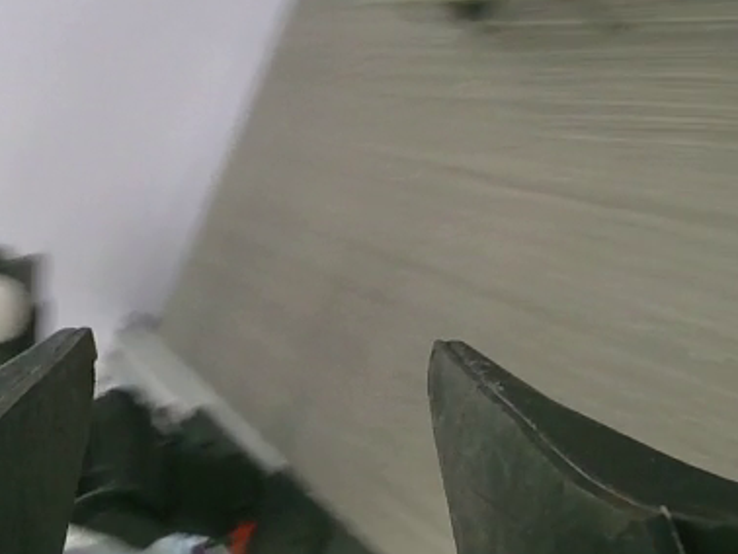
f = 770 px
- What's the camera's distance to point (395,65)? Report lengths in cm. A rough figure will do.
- 57 centimeters
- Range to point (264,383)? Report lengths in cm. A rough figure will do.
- 58 centimeters
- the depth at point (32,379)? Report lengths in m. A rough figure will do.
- 0.11 meters
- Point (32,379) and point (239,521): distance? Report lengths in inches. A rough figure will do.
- 17 inches
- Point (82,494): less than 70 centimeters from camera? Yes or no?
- yes
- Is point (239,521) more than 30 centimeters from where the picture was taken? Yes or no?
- yes
